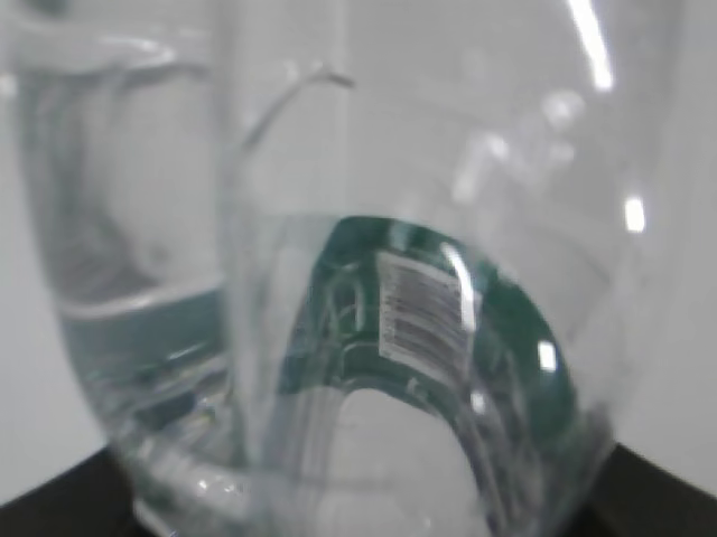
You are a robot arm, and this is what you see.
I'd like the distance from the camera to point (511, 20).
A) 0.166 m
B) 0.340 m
B)
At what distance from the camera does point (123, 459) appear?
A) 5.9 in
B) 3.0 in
B)
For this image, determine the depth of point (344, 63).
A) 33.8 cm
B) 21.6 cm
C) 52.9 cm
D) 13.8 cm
A)
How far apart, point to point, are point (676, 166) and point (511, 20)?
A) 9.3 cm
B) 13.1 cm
B)
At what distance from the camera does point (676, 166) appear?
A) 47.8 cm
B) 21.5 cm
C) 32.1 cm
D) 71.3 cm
C)
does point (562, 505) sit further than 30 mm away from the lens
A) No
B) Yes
B)
